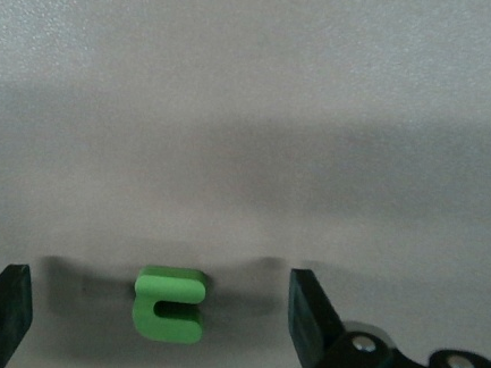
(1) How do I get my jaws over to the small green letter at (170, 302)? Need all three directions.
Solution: Right 0.2 inches, down 0.0 inches and back 0.3 inches.
